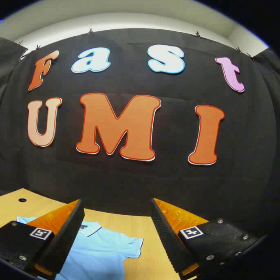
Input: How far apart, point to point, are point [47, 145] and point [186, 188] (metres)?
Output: 0.737 meters
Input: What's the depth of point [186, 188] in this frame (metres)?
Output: 0.570 meters
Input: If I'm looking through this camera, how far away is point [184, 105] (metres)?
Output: 0.552 meters
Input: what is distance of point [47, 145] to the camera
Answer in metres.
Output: 0.537 meters
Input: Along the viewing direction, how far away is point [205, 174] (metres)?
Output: 0.565 meters
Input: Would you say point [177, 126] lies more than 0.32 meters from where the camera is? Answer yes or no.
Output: Yes
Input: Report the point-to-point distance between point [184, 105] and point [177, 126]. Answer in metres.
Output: 0.120 meters
